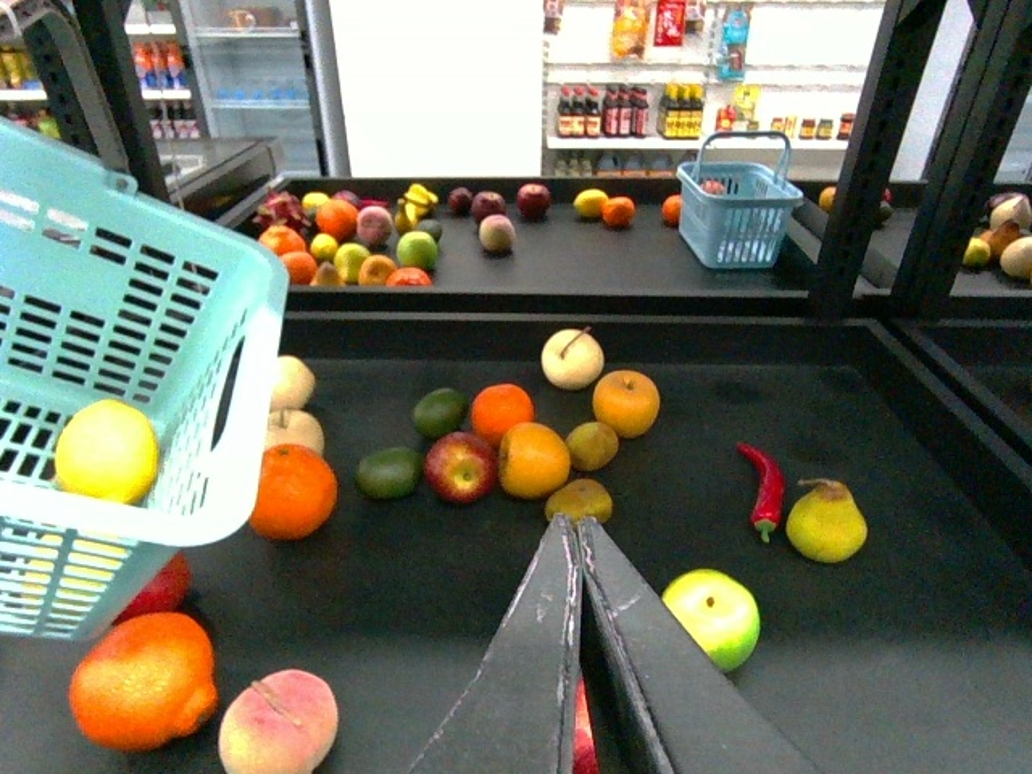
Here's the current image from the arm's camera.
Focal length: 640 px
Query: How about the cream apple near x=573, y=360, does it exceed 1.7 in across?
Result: Yes
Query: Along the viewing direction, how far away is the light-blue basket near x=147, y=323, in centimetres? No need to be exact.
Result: ~53 cm
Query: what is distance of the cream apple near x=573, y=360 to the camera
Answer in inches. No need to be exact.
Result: ~36 in
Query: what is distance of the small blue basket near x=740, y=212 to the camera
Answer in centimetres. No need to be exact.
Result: ~129 cm
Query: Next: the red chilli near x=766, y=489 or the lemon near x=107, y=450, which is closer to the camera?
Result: The lemon
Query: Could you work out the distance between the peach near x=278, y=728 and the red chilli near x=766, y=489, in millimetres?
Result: ~536 mm
